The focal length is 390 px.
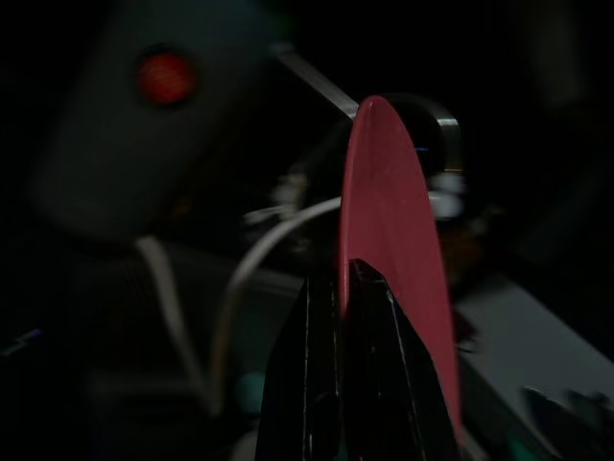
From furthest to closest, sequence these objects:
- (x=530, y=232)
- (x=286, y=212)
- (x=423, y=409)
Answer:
1. (x=530, y=232)
2. (x=286, y=212)
3. (x=423, y=409)

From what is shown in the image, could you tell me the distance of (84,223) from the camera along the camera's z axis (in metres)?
0.33

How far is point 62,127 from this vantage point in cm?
30.9

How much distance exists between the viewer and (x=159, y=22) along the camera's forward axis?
274 mm

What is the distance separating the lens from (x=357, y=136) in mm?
134

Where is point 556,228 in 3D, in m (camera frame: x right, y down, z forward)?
(0.575, 0.004, 0.899)

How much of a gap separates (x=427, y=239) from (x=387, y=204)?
5.3 centimetres

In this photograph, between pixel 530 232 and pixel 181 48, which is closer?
pixel 181 48

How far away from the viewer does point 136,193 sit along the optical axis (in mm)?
336

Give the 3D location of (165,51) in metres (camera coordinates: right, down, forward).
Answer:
(-0.104, -0.126, 0.280)

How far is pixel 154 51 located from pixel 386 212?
0.675 feet

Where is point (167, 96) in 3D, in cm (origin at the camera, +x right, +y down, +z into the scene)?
(-10.7, -9.7, 29.1)

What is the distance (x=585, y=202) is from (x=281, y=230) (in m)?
0.80

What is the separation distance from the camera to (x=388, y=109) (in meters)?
0.18

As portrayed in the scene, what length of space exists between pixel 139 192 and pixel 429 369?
0.32 meters

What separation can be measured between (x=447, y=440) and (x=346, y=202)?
0.06 m

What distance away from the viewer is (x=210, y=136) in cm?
34.0

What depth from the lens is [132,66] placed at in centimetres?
28.3

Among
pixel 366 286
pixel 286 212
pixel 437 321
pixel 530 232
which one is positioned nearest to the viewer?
pixel 366 286

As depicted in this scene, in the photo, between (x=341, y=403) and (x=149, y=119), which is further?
(x=149, y=119)

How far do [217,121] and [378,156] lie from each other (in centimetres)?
18.4

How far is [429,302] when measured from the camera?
0.768 feet

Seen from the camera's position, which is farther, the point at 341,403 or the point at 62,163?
the point at 62,163
